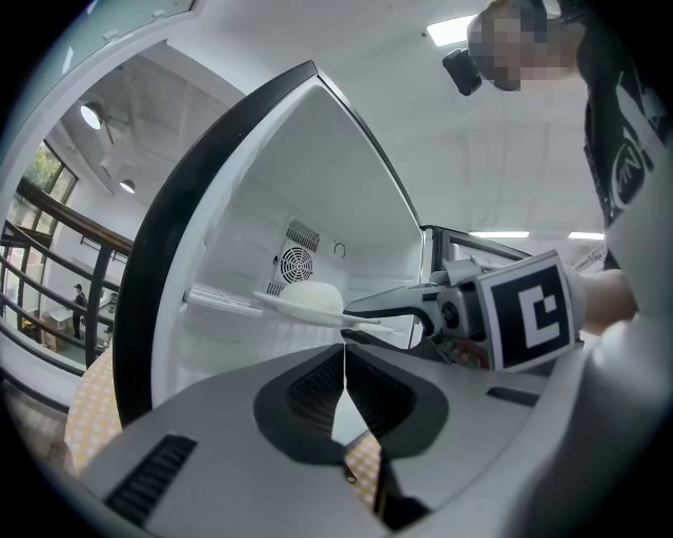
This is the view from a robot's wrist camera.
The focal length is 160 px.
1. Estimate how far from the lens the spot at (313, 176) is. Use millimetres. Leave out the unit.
248
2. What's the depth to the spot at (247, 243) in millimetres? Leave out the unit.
264
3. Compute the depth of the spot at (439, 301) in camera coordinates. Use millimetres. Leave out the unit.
101
